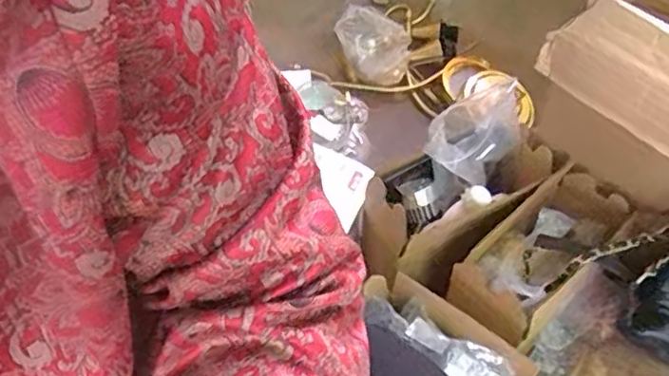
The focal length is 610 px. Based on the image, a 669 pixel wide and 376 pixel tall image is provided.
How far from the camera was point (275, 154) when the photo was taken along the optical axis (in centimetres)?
23.9

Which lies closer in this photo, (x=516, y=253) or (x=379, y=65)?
(x=516, y=253)

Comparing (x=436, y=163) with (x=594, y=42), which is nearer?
(x=594, y=42)

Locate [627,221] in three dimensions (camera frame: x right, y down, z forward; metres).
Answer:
(0.330, 0.038, 0.691)

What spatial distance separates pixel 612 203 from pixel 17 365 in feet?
2.147

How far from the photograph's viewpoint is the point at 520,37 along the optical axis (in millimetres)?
1235

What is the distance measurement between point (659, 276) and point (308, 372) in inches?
19.77

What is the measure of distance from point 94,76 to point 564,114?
1.003 meters

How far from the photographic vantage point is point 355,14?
972 millimetres

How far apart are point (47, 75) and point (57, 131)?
0.014 m

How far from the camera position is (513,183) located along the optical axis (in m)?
0.767

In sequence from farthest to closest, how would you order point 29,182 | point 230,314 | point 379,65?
point 379,65 > point 230,314 > point 29,182

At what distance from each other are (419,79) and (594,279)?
50.3 cm

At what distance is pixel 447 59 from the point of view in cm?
103.6

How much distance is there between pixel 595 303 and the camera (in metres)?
0.663

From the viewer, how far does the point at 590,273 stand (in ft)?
2.128

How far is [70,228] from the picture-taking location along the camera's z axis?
0.160 m

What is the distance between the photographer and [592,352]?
679 millimetres

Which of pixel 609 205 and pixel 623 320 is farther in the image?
pixel 609 205

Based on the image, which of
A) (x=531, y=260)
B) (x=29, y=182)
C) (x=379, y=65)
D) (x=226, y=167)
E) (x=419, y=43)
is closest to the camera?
(x=29, y=182)

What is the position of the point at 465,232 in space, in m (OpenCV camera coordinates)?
(0.150, 0.051, 0.706)

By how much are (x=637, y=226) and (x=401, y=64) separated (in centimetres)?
46.0

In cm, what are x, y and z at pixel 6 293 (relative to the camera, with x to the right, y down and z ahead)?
(-10.7, 3.4, 20.0)
